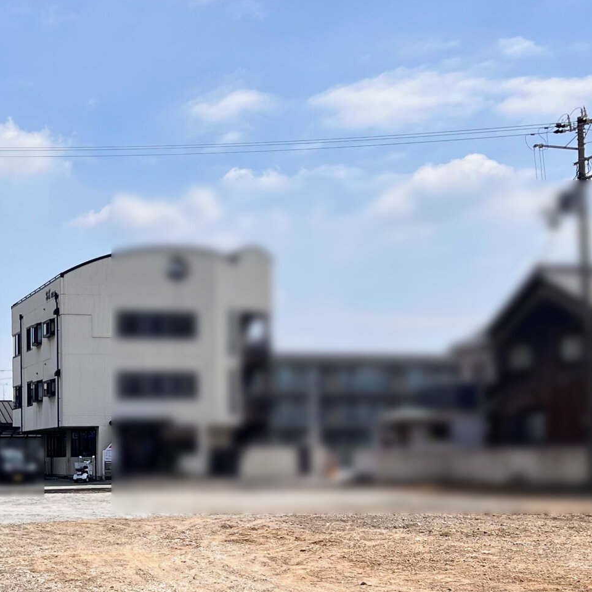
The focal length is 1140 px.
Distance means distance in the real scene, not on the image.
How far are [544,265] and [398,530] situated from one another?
91.3 feet

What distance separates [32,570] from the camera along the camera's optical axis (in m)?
19.2

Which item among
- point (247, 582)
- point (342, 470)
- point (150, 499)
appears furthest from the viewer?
point (247, 582)

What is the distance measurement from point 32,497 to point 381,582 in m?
21.8

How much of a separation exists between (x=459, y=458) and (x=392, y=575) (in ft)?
61.9

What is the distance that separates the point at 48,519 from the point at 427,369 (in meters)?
31.6

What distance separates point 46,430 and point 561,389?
5804 mm

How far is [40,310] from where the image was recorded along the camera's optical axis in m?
3.49

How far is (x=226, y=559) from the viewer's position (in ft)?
72.0

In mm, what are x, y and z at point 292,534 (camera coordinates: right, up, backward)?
(-78, -5686, -26955)

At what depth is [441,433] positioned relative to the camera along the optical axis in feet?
3.49

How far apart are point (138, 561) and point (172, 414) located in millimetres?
20389

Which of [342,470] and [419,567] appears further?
[419,567]

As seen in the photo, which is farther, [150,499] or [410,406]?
[150,499]

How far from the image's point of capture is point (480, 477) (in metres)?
1.14

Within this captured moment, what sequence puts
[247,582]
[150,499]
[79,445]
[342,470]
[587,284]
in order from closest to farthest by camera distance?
1. [587,284]
2. [342,470]
3. [150,499]
4. [79,445]
5. [247,582]

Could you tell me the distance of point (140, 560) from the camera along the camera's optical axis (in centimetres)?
2107

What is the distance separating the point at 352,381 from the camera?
0.99 m

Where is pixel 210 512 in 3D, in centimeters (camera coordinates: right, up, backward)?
(-11, -29, -151)

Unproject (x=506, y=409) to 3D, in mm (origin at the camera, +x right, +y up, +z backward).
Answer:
(188, -103, -1046)

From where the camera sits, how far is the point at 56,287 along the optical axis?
3.00 m

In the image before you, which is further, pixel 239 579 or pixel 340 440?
pixel 239 579

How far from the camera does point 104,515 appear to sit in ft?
105
